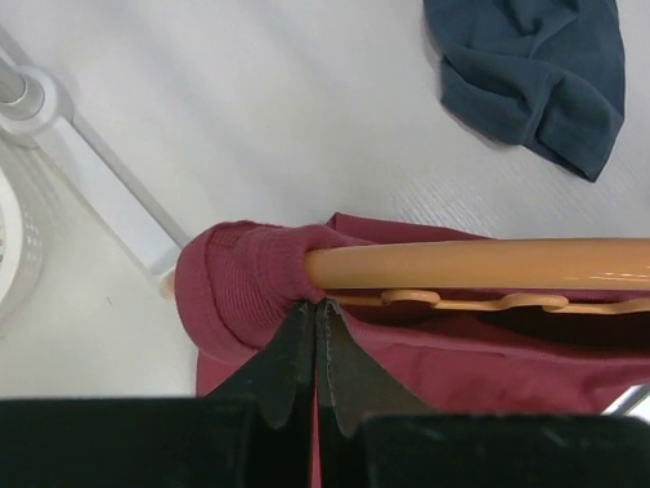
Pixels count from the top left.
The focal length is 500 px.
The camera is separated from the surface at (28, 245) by 35.0 cm.
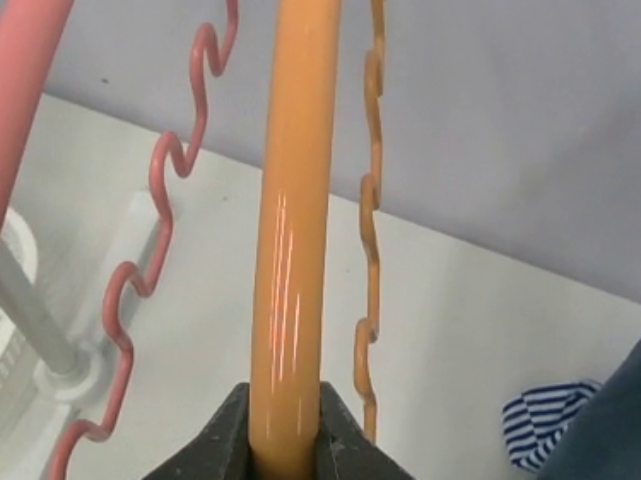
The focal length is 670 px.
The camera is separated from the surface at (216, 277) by 62.3 cm.
